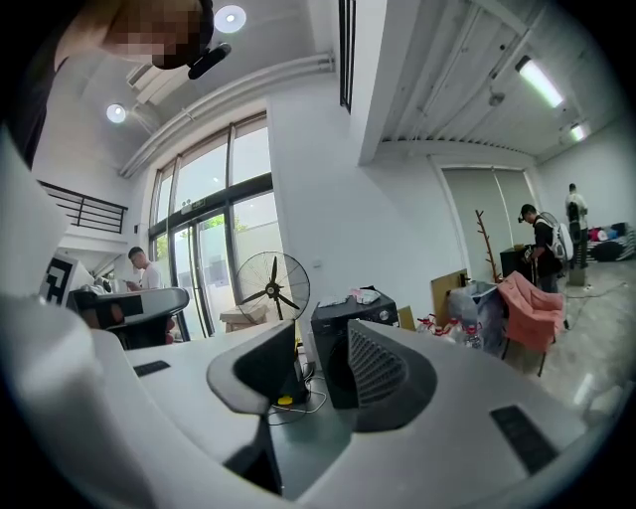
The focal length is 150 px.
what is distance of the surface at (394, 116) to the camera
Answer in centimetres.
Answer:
I'd estimate 146.1 centimetres.
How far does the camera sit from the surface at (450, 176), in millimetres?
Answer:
It's roughly 1999 millimetres from the lens.
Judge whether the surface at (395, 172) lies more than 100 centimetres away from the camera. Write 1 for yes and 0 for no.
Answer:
1
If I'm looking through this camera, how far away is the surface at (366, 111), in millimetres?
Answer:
About 1174 millimetres.
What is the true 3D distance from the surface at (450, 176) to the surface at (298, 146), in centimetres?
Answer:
My estimate is 271.1 centimetres.
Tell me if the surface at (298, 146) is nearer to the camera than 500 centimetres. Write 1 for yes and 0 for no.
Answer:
1
